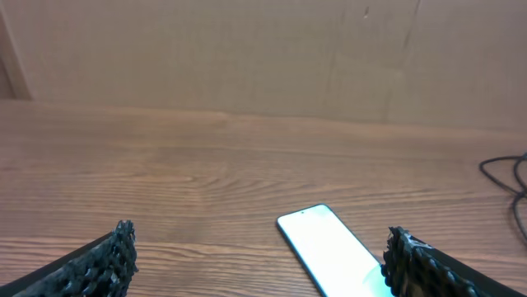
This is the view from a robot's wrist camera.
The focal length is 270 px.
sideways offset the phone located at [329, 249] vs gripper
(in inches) 2.8 inches right
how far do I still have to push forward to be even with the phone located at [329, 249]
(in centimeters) 14.3 centimeters
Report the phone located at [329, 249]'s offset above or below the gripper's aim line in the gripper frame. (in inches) 6.1 inches down
